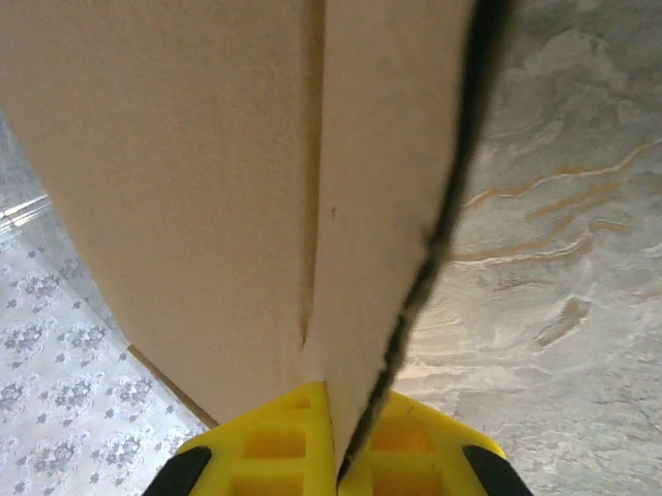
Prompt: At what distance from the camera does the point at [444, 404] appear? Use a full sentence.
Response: The point at [444, 404] appears at a camera distance of 17.9 cm.

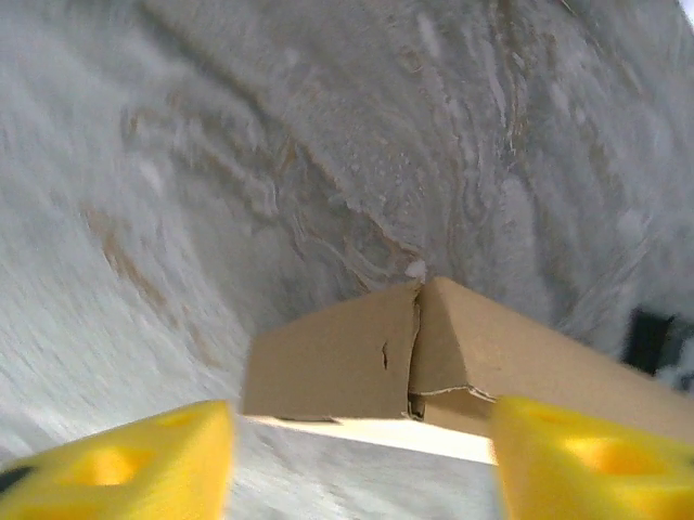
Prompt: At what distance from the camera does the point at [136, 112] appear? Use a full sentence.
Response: The point at [136, 112] appears at a camera distance of 23.7 cm.

